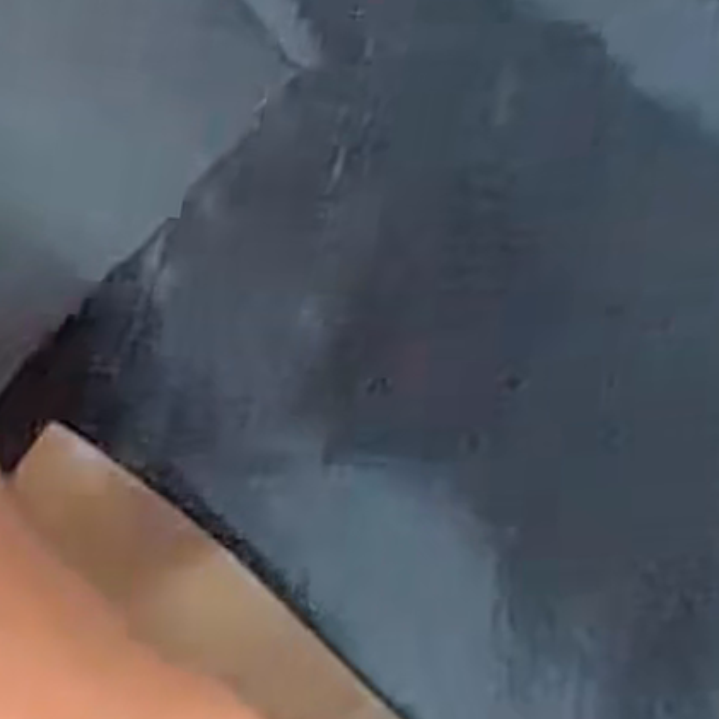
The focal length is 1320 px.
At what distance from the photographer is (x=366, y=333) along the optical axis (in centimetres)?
49.9

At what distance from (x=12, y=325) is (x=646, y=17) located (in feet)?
0.923

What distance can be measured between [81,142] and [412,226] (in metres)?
0.140

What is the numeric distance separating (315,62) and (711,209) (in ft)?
0.560

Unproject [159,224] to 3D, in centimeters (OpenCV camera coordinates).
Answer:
(-7.9, -5.4, 51.8)

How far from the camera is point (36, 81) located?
21.51 inches

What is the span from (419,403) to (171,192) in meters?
0.133

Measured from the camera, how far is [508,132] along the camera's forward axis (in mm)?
524

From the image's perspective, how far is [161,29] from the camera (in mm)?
549

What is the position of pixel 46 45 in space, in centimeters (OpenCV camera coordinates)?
(-13.3, -13.3, 55.0)

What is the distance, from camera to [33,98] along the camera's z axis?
0.544m

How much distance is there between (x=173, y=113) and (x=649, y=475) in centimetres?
23.7

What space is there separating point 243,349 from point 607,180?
15.6cm

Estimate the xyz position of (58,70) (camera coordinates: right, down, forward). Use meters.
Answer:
(-0.127, -0.122, 0.548)

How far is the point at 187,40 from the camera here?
0.546 metres

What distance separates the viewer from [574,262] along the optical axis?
0.504 metres

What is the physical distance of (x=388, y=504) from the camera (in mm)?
474

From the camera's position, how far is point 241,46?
543 mm
